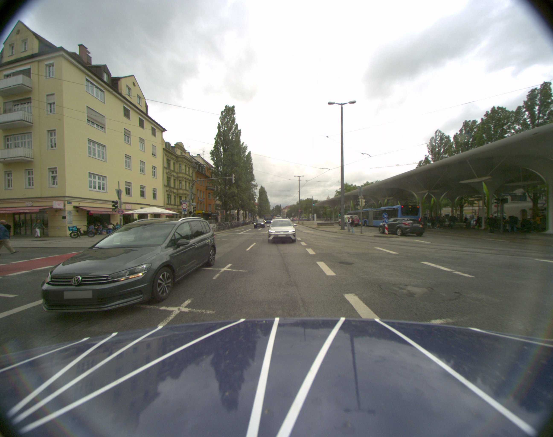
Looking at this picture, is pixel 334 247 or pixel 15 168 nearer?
pixel 334 247

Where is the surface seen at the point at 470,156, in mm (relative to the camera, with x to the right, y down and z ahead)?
(14850, -4920, 14977)

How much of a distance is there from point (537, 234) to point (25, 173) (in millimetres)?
50450

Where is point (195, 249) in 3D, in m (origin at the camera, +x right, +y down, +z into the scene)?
(-2.16, 0.76, 5.08)

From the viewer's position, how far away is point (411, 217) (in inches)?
921

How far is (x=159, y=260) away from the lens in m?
3.83

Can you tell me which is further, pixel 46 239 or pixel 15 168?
pixel 15 168

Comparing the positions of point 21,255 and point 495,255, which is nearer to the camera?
point 495,255

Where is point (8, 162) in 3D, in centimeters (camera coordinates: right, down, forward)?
(-2690, -581, 1941)

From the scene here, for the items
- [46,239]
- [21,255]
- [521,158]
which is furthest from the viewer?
[46,239]

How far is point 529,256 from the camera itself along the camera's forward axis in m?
8.67

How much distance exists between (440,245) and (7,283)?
62.2ft

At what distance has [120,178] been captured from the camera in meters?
25.1

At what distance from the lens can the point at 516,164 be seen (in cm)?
1744

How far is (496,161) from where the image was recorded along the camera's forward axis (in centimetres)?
1761

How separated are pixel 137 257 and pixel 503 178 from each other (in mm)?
33698

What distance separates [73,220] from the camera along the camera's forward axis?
19171 millimetres

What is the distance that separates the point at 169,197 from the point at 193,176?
11962 mm

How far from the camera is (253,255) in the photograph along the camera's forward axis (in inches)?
356

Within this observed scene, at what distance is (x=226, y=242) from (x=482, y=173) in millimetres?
28708

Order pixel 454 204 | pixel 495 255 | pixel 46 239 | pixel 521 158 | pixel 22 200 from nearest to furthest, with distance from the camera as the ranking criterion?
pixel 495 255
pixel 521 158
pixel 46 239
pixel 22 200
pixel 454 204

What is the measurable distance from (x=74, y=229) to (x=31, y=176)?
9.05 m

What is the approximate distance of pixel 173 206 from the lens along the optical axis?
37.6 metres
